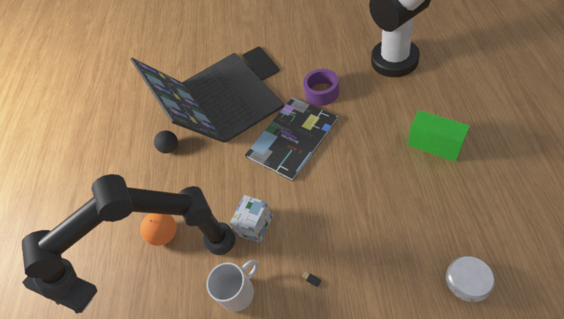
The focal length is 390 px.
- which nearer the box at column 251, row 218 or the book at column 292, row 138: The box
- the phone at column 261, row 63 camera depth: 123.5 centimetres
- line length the phone at column 261, row 63 to the book at column 292, row 138: 32.8 centimetres
